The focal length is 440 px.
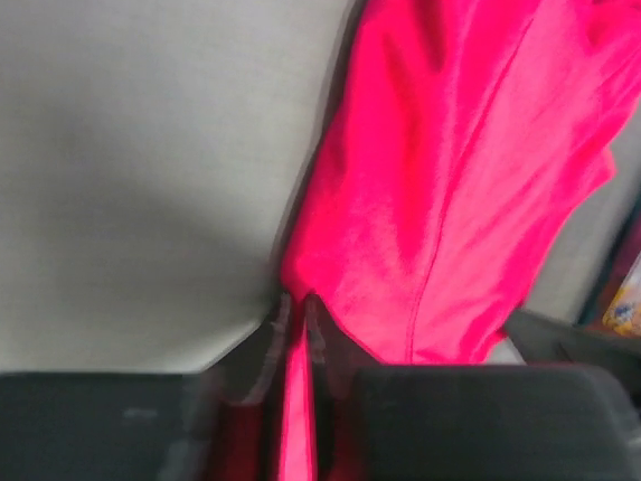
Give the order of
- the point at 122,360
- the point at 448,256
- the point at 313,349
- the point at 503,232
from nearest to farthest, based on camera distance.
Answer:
the point at 313,349
the point at 122,360
the point at 448,256
the point at 503,232

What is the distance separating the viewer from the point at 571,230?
0.325m

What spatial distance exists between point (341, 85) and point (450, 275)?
0.113m

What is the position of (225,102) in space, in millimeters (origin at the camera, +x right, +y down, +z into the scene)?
(-24, -34, 108)

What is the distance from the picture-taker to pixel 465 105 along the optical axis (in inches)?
6.48

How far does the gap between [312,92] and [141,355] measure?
89mm

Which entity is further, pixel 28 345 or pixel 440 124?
pixel 440 124

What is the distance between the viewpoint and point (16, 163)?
8.4 centimetres

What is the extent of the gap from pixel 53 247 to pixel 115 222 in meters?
0.014

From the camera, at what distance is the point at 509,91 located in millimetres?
185

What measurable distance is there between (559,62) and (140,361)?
214 mm

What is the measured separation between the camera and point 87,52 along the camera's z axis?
0.277 feet

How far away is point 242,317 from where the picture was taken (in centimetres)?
14.2

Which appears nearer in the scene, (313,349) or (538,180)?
(313,349)

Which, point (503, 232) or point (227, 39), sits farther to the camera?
point (503, 232)

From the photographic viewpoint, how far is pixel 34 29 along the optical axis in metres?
0.078

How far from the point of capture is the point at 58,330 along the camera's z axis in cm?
10.3

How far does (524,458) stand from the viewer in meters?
0.031

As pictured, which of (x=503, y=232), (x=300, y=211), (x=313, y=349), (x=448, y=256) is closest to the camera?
(x=313, y=349)

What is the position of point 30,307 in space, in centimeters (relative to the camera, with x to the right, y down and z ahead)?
(-6.6, 1.5, 9.7)

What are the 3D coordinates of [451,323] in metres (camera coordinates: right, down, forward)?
(0.067, 0.043, 0.227)

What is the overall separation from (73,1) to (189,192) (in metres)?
0.047

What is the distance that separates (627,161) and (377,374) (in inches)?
15.36
